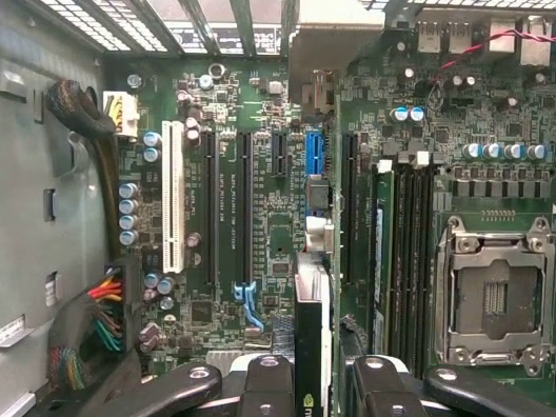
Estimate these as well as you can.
Which of pixel (33, 90) and the motherboard at (263, 229) is at the greater distance from the camera? motherboard at (263, 229)
Work out how far the motherboard at (263, 229) is from the processor socket at (496, 302). (Unit: metres) Leave out the unit. 0.153
Can you tell how far the processor socket at (496, 302) is from the camera, in metres? Leave out the unit. 0.255
depth of pixel (551, 349)
(Unit: metres) Leave out the unit. 0.257
the depth at pixel (82, 309), in metres? Leave out the unit. 0.197
Judging by depth only, is pixel (416, 73) nearer to the viewer than pixel (0, 106)? No.
